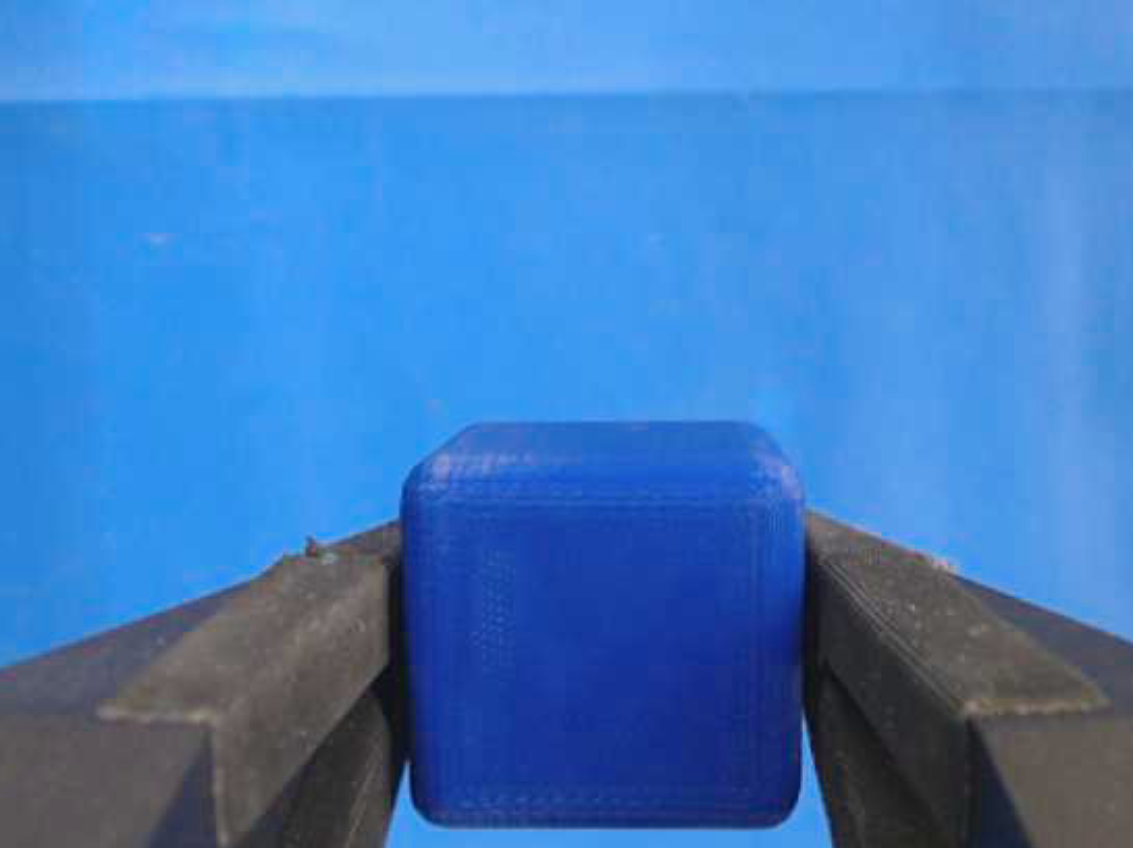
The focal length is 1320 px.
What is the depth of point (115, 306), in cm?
36.8
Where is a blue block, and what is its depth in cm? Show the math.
Pixel: (603, 624)
Edge pixels: (406, 625), (801, 625)
Span in pixels = 801 - 406 = 395 px
Actual span ≈ 4.1 cm
Depth = focal length × actual span / span in pixels = 1320 × 4.1 / 395 = 13.7 cm
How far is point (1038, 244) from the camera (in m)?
0.36
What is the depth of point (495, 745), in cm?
13.7
